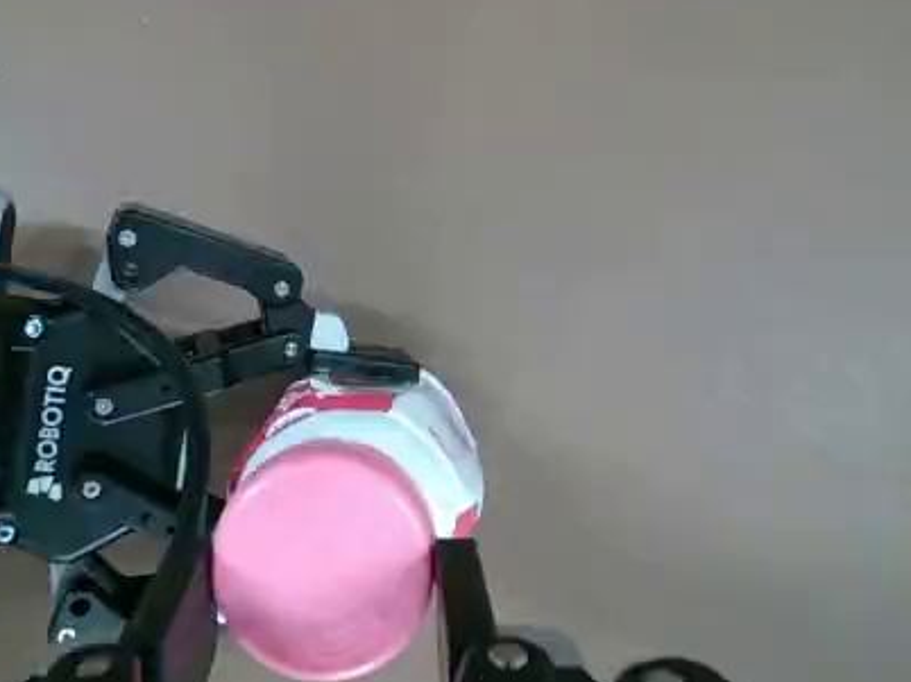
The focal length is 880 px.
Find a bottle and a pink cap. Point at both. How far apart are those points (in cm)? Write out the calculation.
Bottle: at (356, 476), depth ≈ 14.8 cm
Pink cap: at (325, 533), depth ≈ 14.7 cm
Offset across the image ≈ 1.1 cm
Depth offset = 14.8 - 14.7 = 0.1 cm
Total distance = √(offset across the image² + depth offset²) = √(1.1² + 0.1²) = 1.1 cm
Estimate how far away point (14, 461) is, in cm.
22.3
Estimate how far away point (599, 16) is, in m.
0.377
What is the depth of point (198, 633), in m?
0.134
